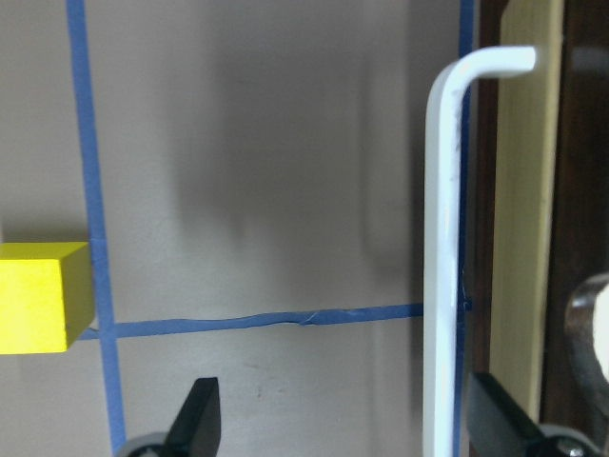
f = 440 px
(1) Determine the left-right offset of the block seen at (48, 305) from the fingertips. Use centimetres.
Solution: 14.8 cm left
(2) How much more forward travel do the fingers need to be level with the block seen at (48, 305), in centimetres?
Solution: 7.0 cm
